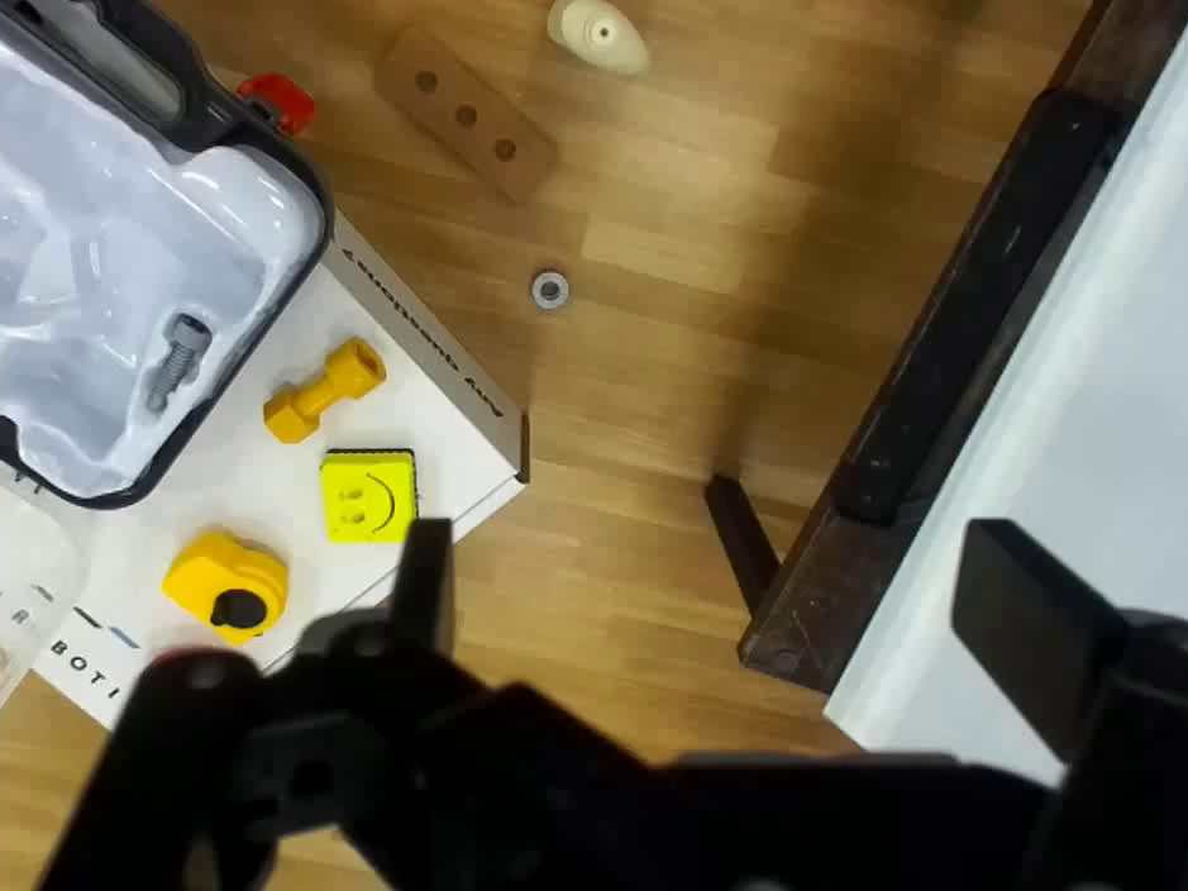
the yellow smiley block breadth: 0.053 metres
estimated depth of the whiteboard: 0.394 metres
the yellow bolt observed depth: 0.504 metres
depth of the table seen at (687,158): 0.579 metres
